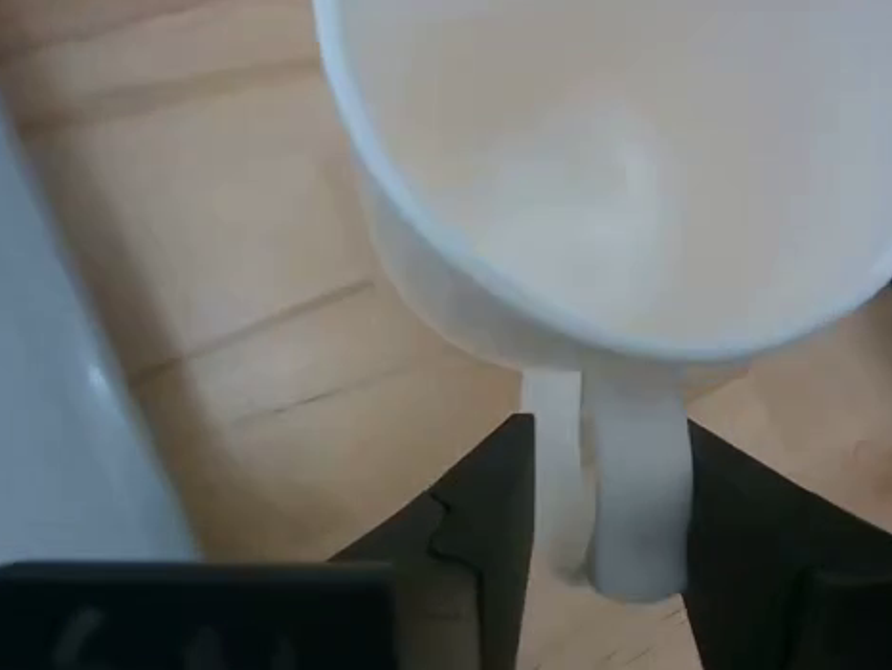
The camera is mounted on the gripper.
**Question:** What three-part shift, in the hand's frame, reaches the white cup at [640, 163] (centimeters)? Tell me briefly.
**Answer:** I'd say 1.2 cm right, 4.2 cm up and 4.6 cm forward.

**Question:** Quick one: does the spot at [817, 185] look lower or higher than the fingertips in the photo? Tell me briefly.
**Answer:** In the photo, the spot at [817, 185] appears higher than the fingertips.

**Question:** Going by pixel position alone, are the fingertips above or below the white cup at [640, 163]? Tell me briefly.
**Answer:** The fingertips appear below the white cup at [640, 163] in the image.

